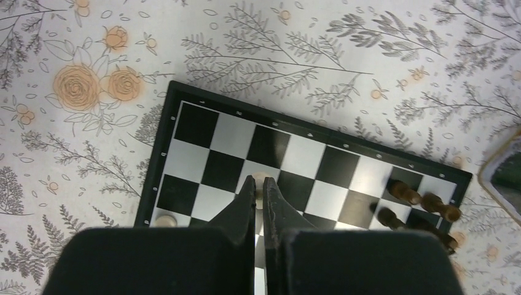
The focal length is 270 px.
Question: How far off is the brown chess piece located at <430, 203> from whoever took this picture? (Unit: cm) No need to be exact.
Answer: 23

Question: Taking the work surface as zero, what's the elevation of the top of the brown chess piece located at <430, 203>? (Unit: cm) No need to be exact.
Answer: 5

